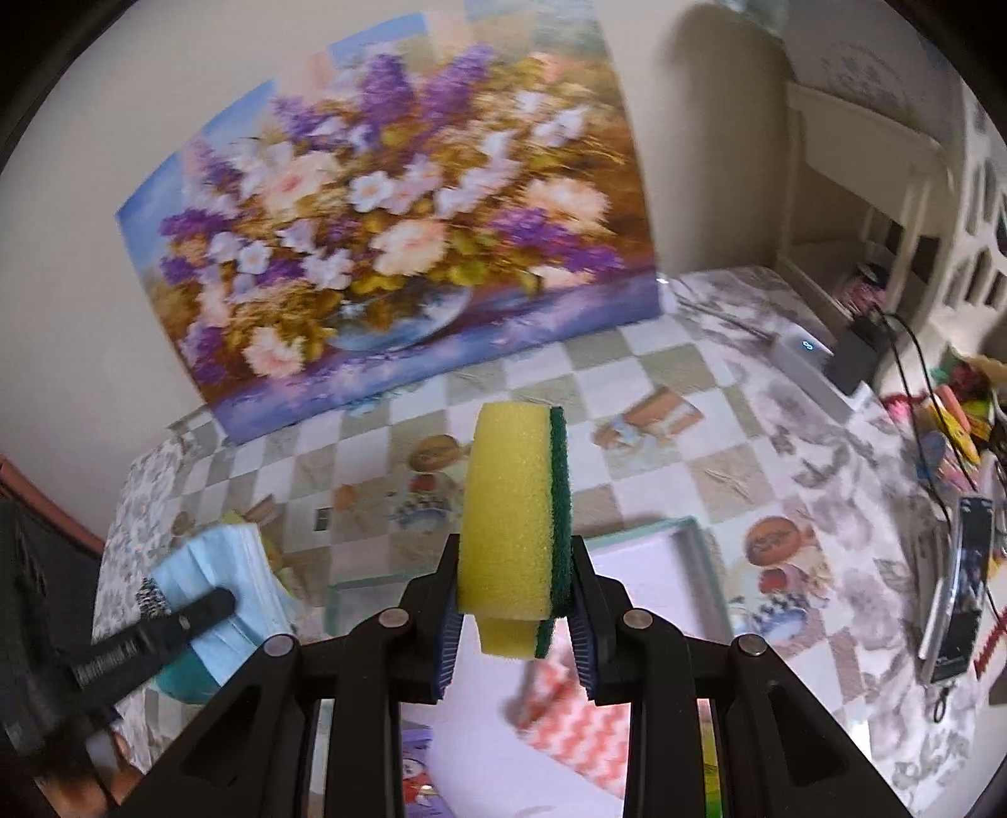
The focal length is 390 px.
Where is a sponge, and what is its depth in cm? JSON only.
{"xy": [515, 564], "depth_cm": 9.5}
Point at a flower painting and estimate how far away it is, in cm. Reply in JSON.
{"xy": [425, 200], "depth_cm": 30.4}
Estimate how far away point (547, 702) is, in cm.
20.8
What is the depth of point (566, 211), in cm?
32.0
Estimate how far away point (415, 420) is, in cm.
39.3
